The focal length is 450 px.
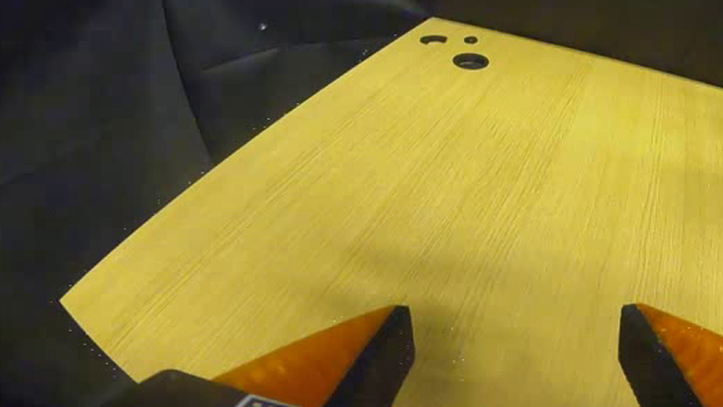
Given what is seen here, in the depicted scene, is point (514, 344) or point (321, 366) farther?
point (514, 344)

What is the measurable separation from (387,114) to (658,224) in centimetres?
34.8

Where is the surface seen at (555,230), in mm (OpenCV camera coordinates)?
(174, 32, 375)

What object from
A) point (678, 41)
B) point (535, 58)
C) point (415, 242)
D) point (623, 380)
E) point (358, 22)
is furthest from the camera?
point (358, 22)

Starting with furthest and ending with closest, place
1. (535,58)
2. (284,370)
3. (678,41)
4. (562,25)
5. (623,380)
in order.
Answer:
(535,58), (562,25), (678,41), (623,380), (284,370)

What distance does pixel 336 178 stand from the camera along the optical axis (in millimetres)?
457

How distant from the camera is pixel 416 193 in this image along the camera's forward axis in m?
0.432

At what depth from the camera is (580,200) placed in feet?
1.308

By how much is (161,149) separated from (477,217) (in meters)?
0.626

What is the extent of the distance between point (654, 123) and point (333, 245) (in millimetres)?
438

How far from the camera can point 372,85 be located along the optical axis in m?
0.595

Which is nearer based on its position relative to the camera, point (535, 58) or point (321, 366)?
point (321, 366)

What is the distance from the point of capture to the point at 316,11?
0.714 metres

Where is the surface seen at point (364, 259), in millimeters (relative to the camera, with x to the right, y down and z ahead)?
(1, 54, 377)

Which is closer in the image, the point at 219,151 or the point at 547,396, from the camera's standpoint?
the point at 547,396

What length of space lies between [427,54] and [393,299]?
18.84 inches

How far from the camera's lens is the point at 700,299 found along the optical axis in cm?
28.9

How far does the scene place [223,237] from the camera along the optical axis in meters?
0.407

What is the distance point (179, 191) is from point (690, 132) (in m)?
0.884

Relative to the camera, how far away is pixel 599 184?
0.409m

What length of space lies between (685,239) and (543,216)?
14.5 centimetres

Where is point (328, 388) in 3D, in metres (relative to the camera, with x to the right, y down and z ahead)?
(-0.013, 0.058, 0.114)

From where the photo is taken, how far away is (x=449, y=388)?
0.928 feet
